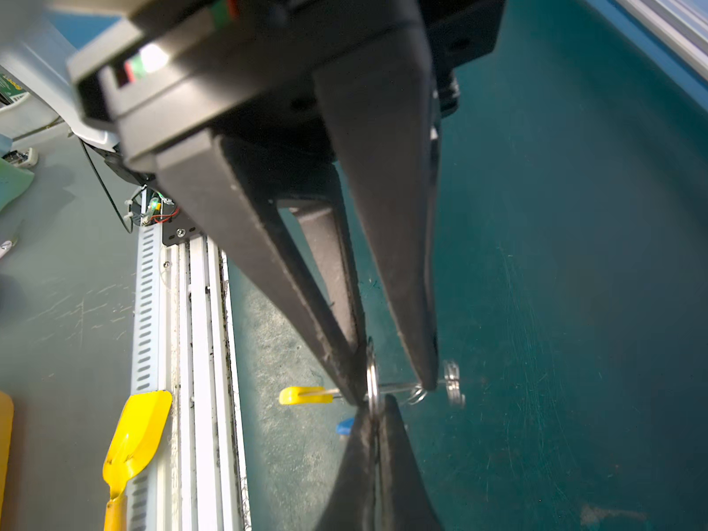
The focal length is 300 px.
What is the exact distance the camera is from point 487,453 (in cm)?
31.4

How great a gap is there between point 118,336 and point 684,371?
696 mm

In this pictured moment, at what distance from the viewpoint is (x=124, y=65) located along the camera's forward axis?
0.063 m

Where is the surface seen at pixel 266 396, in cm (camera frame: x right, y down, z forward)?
(-10.6, 14.8, 38.4)

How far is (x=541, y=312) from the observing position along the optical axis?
0.342m

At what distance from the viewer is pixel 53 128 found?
2.144ft

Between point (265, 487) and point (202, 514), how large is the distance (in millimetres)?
75

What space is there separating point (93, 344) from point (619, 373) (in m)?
0.673

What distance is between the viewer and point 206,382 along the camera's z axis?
1.329ft

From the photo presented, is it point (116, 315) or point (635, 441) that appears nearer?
point (635, 441)

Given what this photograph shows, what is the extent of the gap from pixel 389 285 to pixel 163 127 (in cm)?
5.9

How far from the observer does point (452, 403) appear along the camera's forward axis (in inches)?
13.17

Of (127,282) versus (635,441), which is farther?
(127,282)

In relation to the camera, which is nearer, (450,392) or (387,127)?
(387,127)

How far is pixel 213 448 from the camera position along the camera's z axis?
1.240 ft

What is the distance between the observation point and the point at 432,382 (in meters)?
0.088

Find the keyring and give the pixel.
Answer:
[306,395]

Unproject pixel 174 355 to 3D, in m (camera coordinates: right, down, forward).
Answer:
(-0.242, 0.112, 0.427)
